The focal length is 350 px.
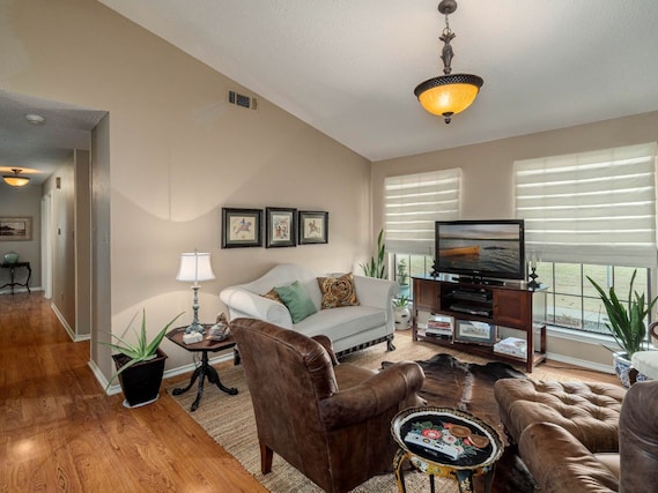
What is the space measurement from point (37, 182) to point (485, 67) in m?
8.56

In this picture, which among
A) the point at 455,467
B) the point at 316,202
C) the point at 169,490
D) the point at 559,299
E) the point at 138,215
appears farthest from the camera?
the point at 316,202

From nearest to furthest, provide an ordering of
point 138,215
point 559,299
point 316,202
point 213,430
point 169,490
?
point 169,490
point 213,430
point 138,215
point 559,299
point 316,202

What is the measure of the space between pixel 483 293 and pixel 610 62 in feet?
7.82

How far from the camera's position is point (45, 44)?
2706 millimetres

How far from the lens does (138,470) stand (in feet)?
6.96

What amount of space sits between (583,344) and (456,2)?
3504 millimetres

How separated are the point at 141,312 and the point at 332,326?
1828 mm

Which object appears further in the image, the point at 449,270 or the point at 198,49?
the point at 449,270

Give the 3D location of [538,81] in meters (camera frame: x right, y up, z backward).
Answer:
(1.86, 1.47, -3.15)

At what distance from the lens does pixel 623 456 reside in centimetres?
94

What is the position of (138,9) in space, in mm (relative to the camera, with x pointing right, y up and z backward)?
(-1664, 2064, -3019)

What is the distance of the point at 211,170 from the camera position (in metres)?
3.72

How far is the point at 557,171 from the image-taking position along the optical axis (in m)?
3.80

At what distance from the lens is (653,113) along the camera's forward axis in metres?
3.27

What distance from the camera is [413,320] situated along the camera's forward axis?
4557 millimetres

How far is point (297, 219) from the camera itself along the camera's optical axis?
4557 millimetres

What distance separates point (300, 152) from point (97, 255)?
2603 millimetres

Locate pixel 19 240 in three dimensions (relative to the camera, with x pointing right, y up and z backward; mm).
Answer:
(-7042, 130, -7828)

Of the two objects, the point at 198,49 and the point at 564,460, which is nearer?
the point at 564,460

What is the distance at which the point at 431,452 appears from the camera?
1336mm

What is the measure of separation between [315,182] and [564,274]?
3.19 m

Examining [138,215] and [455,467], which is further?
[138,215]
